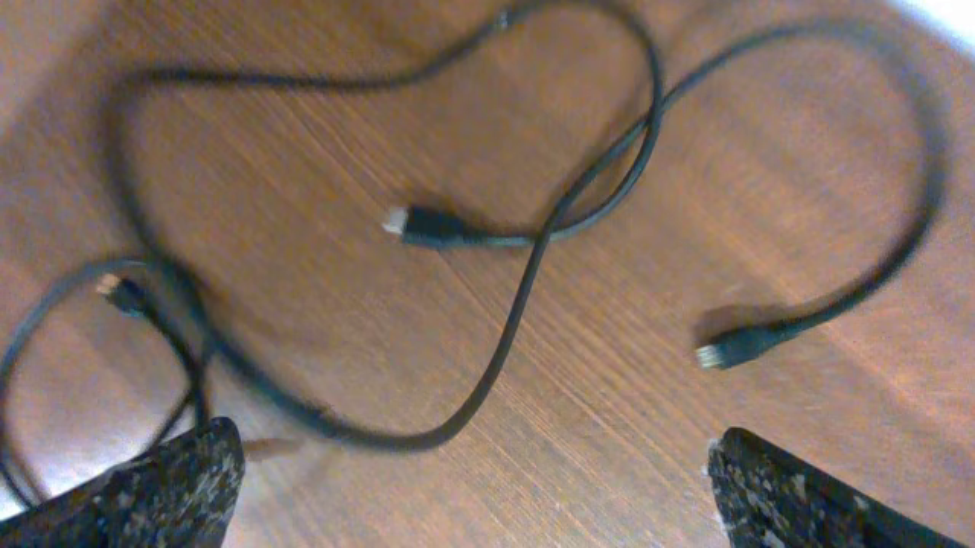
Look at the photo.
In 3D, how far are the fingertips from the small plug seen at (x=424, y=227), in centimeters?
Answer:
16.9 cm, roughly.
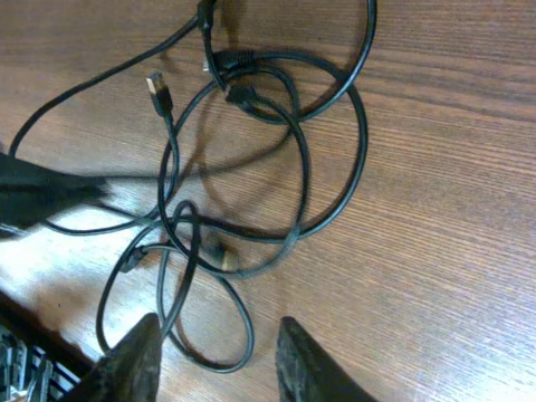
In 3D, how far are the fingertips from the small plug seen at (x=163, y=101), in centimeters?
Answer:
23.8 cm, roughly.
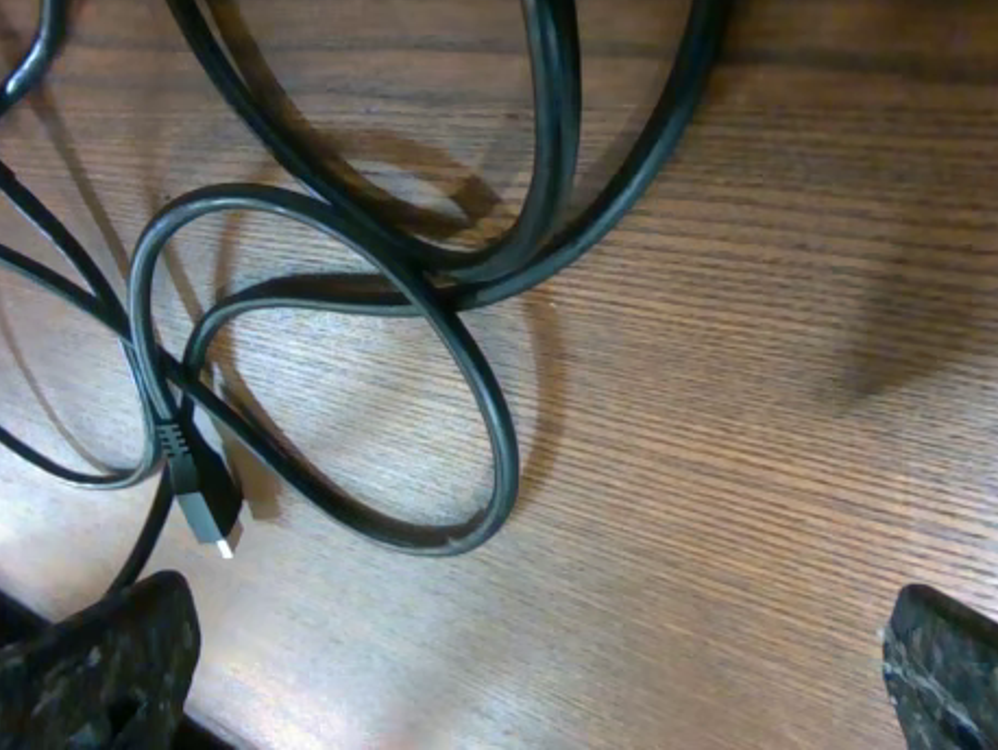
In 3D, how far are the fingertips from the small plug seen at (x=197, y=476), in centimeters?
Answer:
17.1 cm, roughly.
